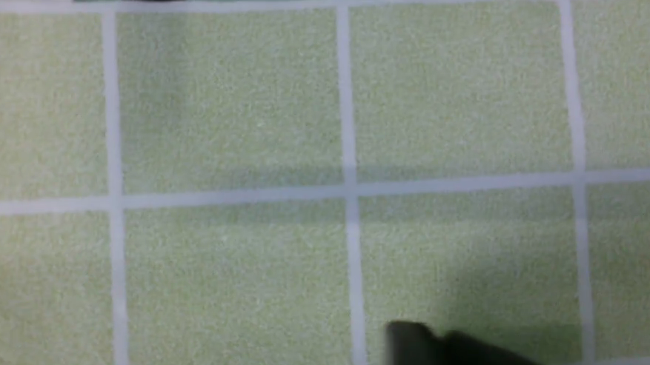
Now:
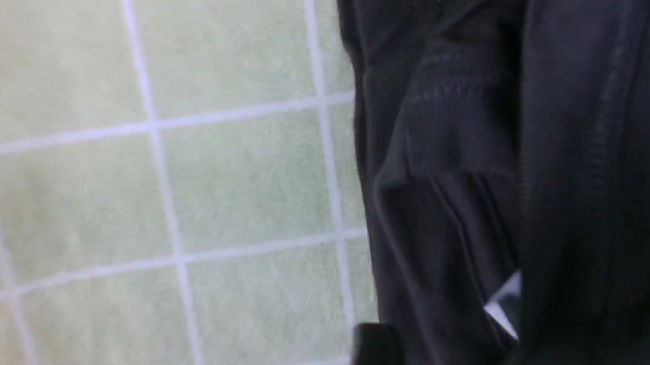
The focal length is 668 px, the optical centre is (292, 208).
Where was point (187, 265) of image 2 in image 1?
out of view
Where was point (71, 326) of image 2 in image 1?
out of view
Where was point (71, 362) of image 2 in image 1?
out of view
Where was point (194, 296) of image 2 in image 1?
out of view
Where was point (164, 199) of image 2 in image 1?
out of view
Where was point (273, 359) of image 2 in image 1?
out of view
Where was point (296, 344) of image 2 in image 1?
out of view
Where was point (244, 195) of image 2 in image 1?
out of view
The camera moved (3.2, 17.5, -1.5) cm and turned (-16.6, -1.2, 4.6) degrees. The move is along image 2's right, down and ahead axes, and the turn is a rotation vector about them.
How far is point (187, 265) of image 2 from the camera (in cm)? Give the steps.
Match in image 1: out of view, so can't triangulate
Estimated depth ≈ 19.5 cm
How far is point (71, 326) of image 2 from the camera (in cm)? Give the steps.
Match in image 1: out of view, so can't triangulate
Estimated depth ≈ 19.7 cm
